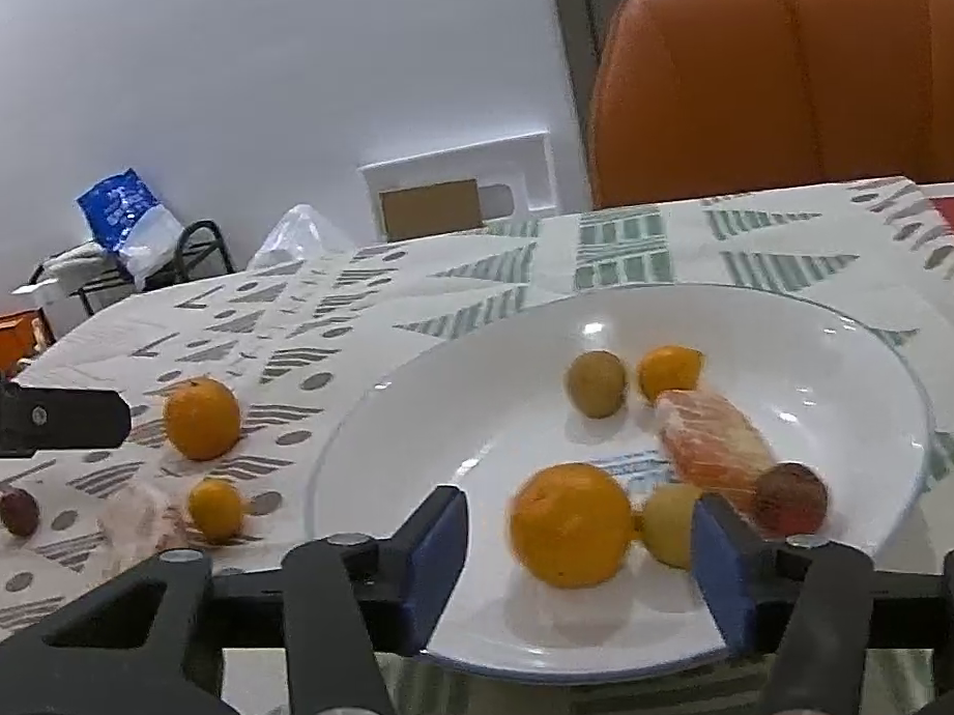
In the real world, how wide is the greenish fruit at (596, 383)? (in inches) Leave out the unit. 1
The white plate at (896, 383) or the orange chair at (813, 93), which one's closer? white plate
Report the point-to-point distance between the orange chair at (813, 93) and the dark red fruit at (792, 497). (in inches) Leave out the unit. 26
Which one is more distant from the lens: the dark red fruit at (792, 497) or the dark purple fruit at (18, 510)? dark purple fruit
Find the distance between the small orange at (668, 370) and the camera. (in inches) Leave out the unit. 12
